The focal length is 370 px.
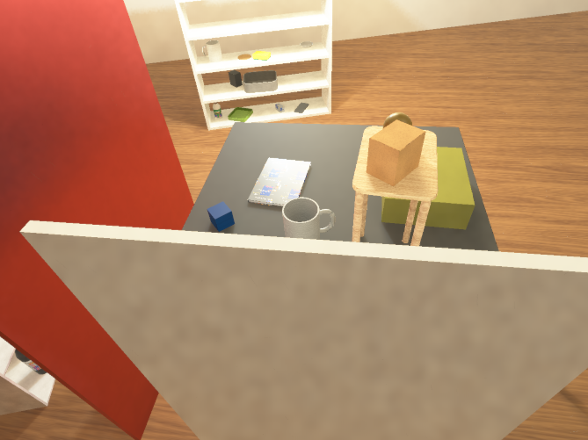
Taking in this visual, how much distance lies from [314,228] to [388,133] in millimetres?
300

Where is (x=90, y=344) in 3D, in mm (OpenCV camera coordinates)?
(-539, 329, 979)

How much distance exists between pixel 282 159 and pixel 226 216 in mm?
283

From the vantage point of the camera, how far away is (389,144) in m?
0.504

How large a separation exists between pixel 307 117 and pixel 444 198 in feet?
6.717

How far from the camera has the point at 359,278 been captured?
0.432 m

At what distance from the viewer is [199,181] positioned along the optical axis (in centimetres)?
224.1

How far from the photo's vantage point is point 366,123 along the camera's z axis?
8.497 ft

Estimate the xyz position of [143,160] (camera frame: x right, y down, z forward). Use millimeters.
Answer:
(-480, -192, 1168)

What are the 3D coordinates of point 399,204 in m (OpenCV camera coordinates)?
(0.236, -0.036, 0.815)

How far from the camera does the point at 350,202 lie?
0.920 meters

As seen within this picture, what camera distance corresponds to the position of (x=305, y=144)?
1.113m

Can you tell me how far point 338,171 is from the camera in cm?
101.0

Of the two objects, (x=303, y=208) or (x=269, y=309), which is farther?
(x=303, y=208)

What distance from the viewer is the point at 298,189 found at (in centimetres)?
95.5

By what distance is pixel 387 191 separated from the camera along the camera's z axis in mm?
532

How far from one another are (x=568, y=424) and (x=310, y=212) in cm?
117.9

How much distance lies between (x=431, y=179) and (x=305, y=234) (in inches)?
11.96

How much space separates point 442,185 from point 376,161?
1.197 feet
